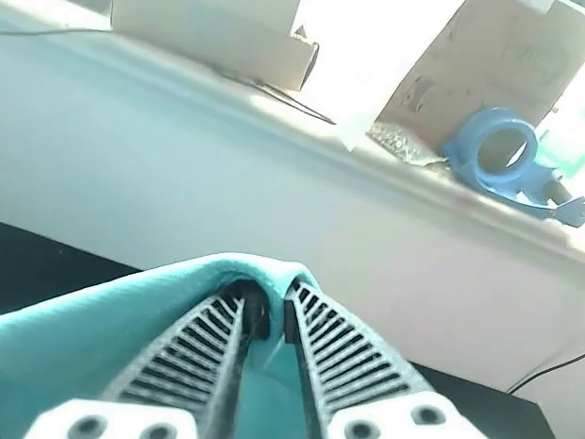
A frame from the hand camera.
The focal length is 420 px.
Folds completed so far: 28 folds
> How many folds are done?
28 folds have been completed so far.
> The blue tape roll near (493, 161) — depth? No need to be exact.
roughly 21 in
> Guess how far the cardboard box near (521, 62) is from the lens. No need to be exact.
roughly 19 in
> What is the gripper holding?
A teal piece of fabric
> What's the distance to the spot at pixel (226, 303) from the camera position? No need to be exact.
roughly 5 in
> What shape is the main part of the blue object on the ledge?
Round, like a ring
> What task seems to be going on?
Handling or folding cloth
